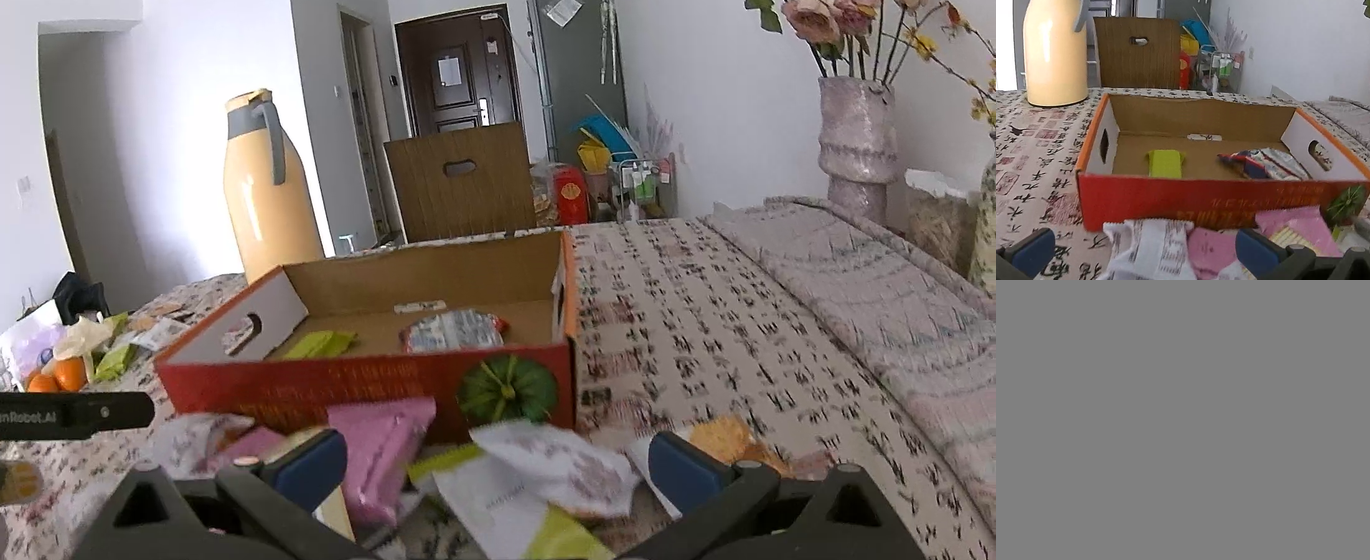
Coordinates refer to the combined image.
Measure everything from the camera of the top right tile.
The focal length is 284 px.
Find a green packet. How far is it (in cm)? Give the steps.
Pixel: (1166, 163)
Edge pixels: (1148, 162), (1182, 164)
Size in the image = sqrt((1182 - 1148)**2 + (164 - 162)**2) = 34 px
True size ~ 4.3 cm
Distance = focal length * true size / size in the image = 284 * 4.3 / 34 = 35.9 cm
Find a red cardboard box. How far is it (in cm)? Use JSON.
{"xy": [1208, 203], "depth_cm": 24.7}
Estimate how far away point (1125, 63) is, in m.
1.163
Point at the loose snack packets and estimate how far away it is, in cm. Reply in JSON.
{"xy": [1151, 260], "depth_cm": 19.3}
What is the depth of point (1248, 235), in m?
0.123
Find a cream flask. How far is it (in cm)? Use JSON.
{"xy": [1057, 40], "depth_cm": 50.4}
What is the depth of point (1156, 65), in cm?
121.4
